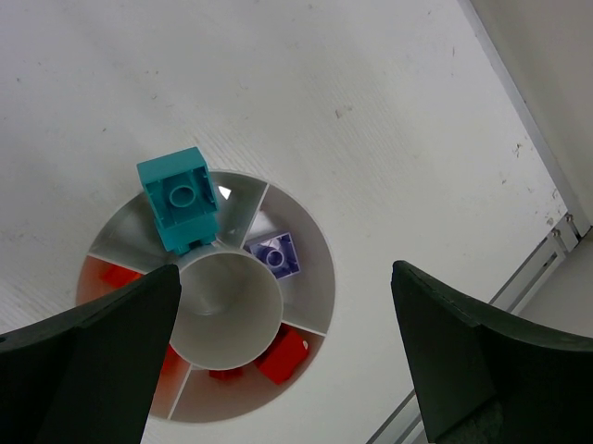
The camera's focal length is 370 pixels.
Would a right-to-left scan of this photo reach the teal lego located at (x=176, y=180) before the small purple brick located at (x=274, y=250)?
[A] yes
[B] no
[B]
With pixel x growing to the right, is the x of the teal lego located at (x=176, y=180) minus the x of the small purple brick located at (x=274, y=250) positive or negative?
[A] negative
[B] positive
[A]
